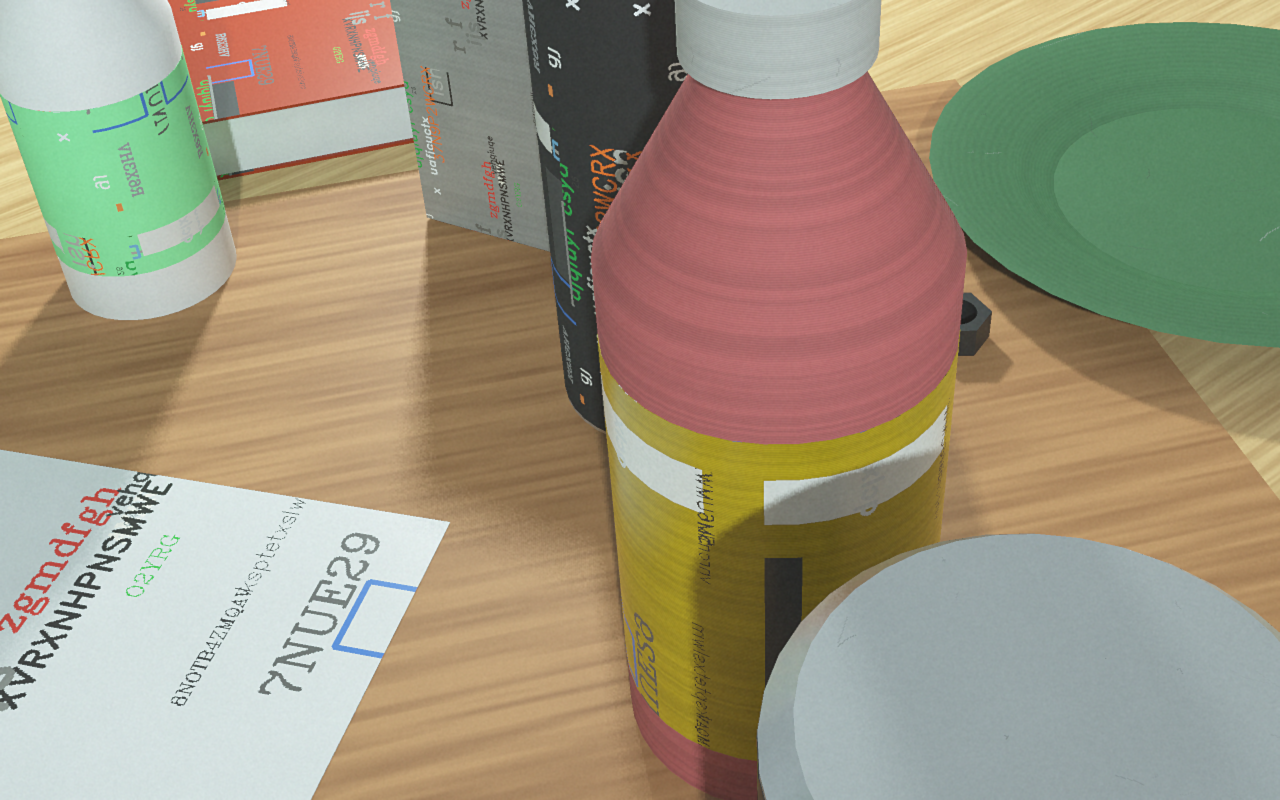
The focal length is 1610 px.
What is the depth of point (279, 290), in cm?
45.2
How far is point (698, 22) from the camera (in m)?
0.227
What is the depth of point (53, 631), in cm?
35.9
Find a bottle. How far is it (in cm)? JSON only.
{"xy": [767, 362], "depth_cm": 24.0}
